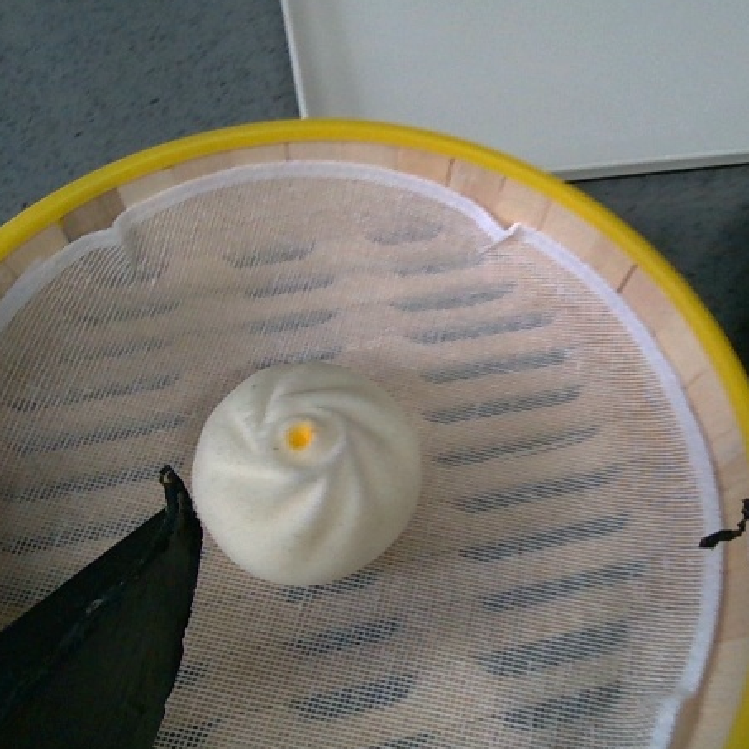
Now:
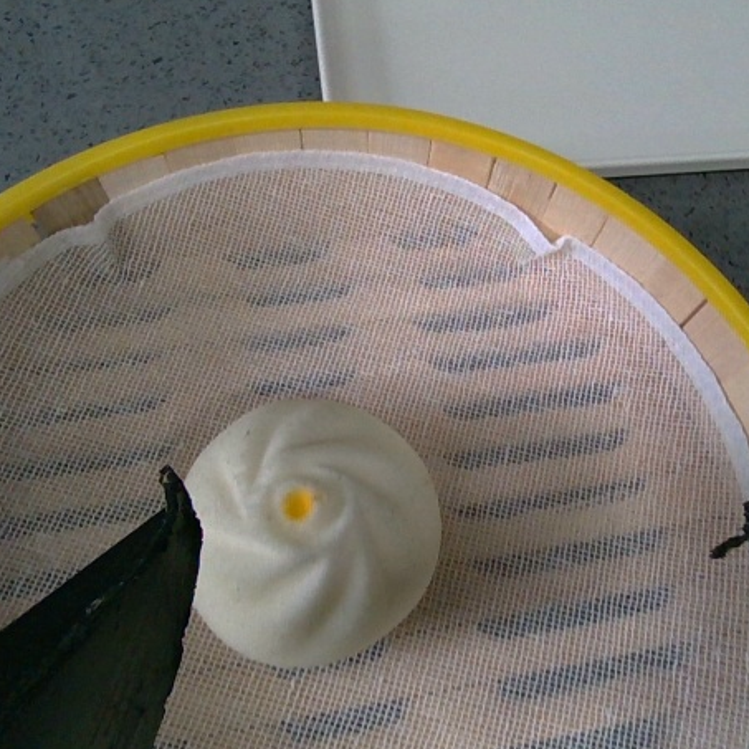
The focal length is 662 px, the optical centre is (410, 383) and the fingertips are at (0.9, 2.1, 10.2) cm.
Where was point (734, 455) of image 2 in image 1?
[670, 395]
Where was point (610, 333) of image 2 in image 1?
[562, 304]
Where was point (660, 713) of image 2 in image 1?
[620, 616]
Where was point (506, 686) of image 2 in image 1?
[486, 601]
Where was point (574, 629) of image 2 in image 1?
[543, 551]
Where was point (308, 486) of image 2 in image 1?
[307, 421]
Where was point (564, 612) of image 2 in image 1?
[534, 537]
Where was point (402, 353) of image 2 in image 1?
[382, 329]
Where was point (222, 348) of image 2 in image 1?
[225, 332]
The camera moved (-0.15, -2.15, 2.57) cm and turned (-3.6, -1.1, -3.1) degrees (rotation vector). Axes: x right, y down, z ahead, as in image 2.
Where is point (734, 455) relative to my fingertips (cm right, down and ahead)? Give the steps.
Match in image 1: (670, 395)
Lens distortion: small
Without the rotation = (670, 395) rotated by (3.6, 1.1, 3.1) degrees = (685, 368)
Shift in y = 368 − 455 = -87 px
Pixels from centre = 368 − 383 = -15 px
Depth = (focal length × move down − pixels from centre × move ahead) / shift = (662 × (-2.15) − (-15) × 2.57) / (-87) = (-1423.3 − (-38.55)) / (-87) = -1384.75 / (-87) = 15.9 cm
Right of the camera = (x − centre x) × depth / focal length = (734 − 410) × 15.9 / 662 = 7.8 cm
Down from the camera = (y − centre y) × depth / focal length = (455 − 383) × 15.9 / 662 = 1.7 cm
From the fingertips = (right, down, depth) − fingertips = (7.8, 1.7, 15.9) − (0.9, 2.1, 10.2) = (6.9, -0.4, 5.7) cm
Between the fingers? no
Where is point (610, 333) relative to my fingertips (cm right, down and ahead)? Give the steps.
Match in image 1: (562, 304)
Lens distortion: small
Without the rotation = (562, 304) rotated by (3.6, 1.1, 3.1) degrees = (582, 270)
Shift in y = 270 − 333 = -63 px
Pixels from centre = 270 − 383 = -113 px
Depth = (focal length × move down − pixels from centre × move ahead) / shift = (662 × (-2.15) − (-113) × 2.57) / (-63) = (-1423.3 − (-290.41)) / (-63) = -1132.89 / (-63) = 18.0 cm
Right of the camera = (x − centre x) × depth / focal length = (610 − 410) × 18.0 / 662 = 5.4 cm
Down from the camera = (y − centre y) × depth / focal length = (333 − 383) × 18.0 / 662 = -1.4 cm
From the fingertips = (right, down, depth) − fingertips = (5.4, -1.4, 18.0) − (0.9, 2.1, 10.2) = (4.5, -3.5, 7.8) cm
Between the fingers? no
